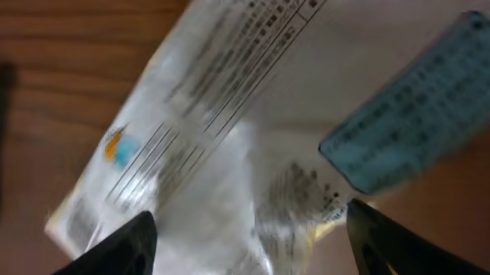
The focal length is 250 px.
1. Is the barcode at <82, 222> leftward or rightward of the gripper?
Left
2. how far in front of the tool tip is the barcode at <82, 222>, along the approach
5.7 cm
